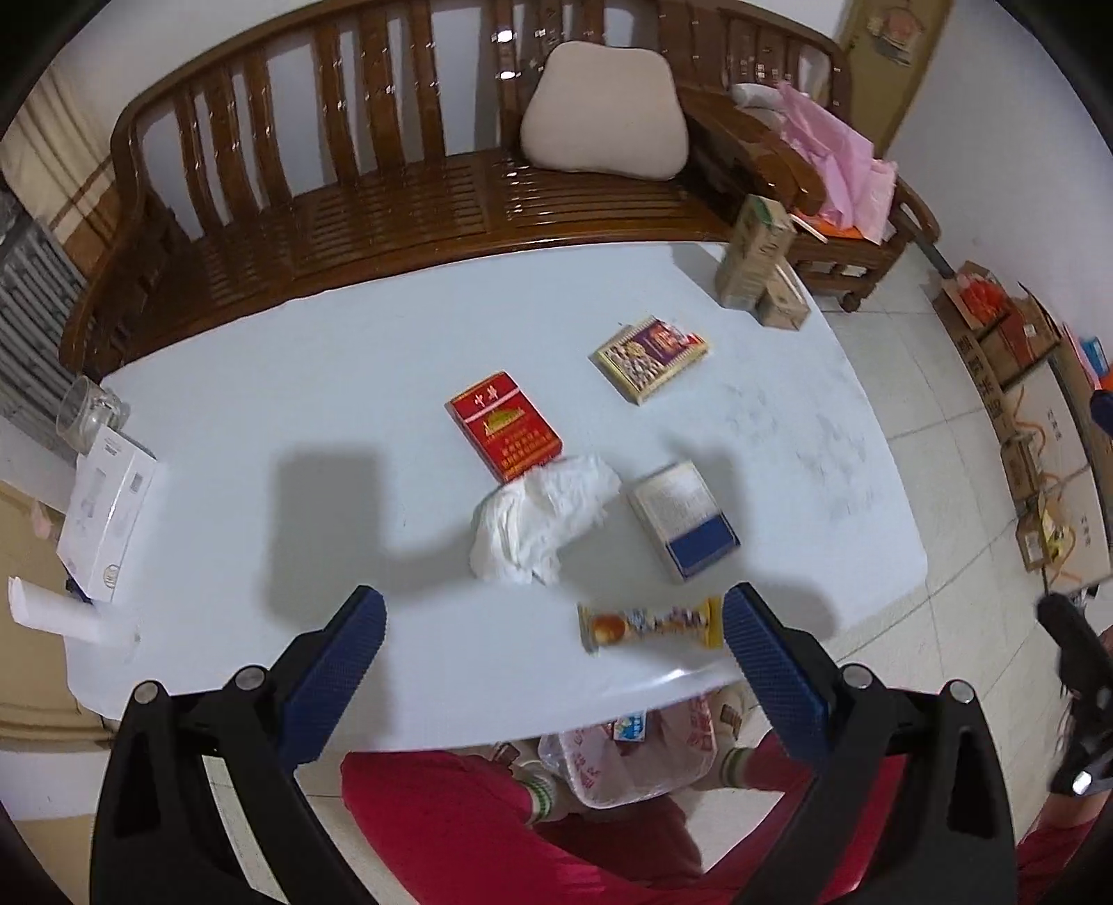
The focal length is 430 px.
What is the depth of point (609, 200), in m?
0.832
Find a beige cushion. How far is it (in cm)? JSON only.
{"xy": [606, 115], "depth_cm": 74.8}
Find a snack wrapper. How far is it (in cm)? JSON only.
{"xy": [651, 624], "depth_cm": 27.7}
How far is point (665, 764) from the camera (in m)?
0.549
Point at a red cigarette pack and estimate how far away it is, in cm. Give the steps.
Location: (503, 425)
Opposite edges: (475, 448), (534, 406)
Size in pixels = √((534 - 475)² + (448 - 406)²) = 72 px
Real size ≈ 5.9 cm
Distance = focal length · real size / size in pixels = 430 · 5.9 / 72 = 35.2 cm
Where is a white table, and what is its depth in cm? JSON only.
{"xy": [279, 418], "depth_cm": 35.5}
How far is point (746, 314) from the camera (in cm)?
42.5
